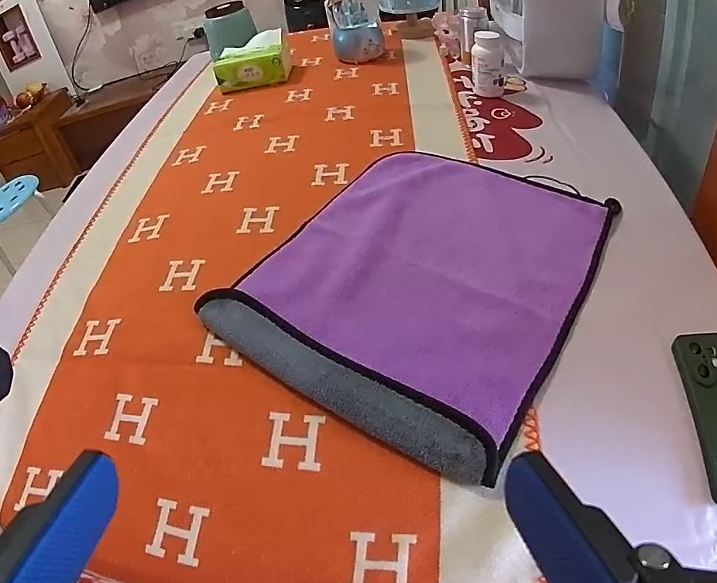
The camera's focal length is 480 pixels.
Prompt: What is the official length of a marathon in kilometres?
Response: A marathon is officially 42.195 kilometres long.

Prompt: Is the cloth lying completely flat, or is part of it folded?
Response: Its near edge is folded over, revealing a grey underside.

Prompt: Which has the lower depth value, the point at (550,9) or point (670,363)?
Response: Point (670,363)

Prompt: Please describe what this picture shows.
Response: A purple and grey cloth lies on a long table with an orange runner patterned with the letter H, while various household items stand at the far end and two blue gripper fingers appear at the bottom edge.

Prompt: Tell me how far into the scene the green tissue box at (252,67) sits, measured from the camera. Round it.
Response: Approx. 31 inches

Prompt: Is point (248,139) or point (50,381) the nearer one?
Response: Point (50,381)

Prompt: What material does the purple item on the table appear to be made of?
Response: It appears to be made of a soft, plush fabric such as microfibre.

